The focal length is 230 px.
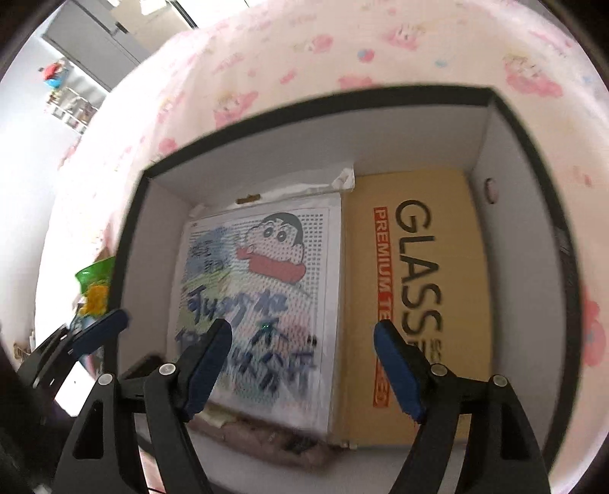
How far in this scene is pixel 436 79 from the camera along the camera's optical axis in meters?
0.172

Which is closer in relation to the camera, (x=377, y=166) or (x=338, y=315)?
(x=338, y=315)

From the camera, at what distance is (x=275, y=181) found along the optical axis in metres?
0.194

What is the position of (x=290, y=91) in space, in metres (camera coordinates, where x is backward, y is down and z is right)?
(-0.257, -0.228, -0.014)

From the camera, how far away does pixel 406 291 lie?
0.140 m

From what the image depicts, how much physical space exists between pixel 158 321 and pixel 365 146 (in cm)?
24.6

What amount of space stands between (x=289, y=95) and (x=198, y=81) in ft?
0.922

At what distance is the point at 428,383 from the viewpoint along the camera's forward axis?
0.214 feet

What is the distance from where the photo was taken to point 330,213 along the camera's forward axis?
0.170 meters

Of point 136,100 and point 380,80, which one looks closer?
point 380,80

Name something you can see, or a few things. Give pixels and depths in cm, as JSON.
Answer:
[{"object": "tan box", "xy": [453, 266], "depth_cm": 13.2}]

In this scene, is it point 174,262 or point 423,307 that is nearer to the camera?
point 423,307

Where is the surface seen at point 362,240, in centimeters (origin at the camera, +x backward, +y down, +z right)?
(-16.0, -1.4, 4.3)

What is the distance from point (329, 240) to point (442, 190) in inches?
3.77

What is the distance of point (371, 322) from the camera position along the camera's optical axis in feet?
0.469

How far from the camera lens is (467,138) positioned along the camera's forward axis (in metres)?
0.123

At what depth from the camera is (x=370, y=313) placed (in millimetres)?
145

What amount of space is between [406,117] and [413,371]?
152mm
